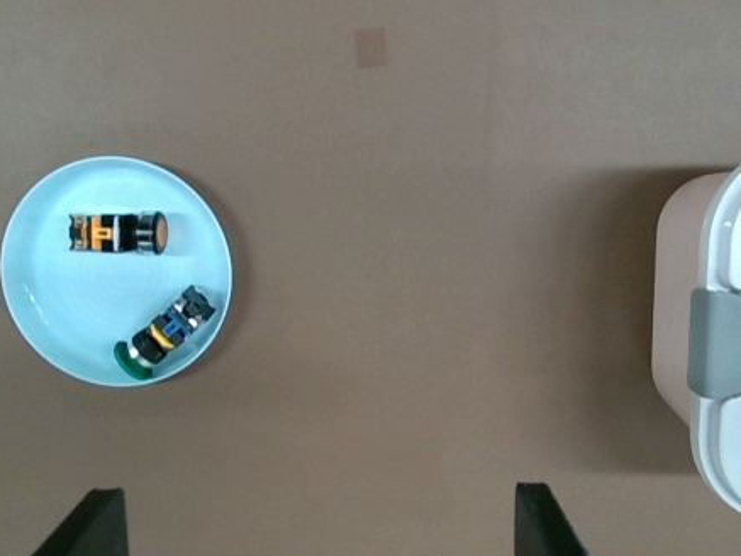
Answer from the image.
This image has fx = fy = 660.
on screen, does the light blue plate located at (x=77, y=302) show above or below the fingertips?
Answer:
above
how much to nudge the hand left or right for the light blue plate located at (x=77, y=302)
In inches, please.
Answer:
9.1 in to the left
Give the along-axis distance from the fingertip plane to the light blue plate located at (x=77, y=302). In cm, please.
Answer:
37.8 cm
